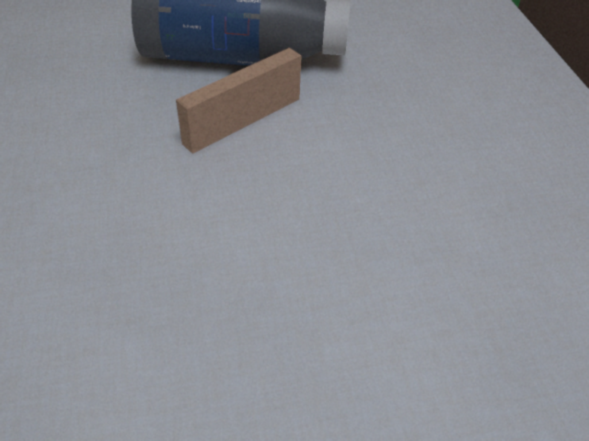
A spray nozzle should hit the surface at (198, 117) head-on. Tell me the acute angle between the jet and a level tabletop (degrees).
around 0°
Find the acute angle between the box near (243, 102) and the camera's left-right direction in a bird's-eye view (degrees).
around 41°
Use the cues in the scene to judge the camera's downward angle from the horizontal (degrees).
around 48°
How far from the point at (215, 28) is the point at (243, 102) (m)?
around 0.050 meters
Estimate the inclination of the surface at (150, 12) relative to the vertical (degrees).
around 31°
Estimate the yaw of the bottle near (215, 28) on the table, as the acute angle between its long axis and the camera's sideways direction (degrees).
around 6°
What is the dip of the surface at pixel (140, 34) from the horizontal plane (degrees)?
around 88°
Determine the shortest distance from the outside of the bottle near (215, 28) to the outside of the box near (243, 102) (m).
around 0.008 meters
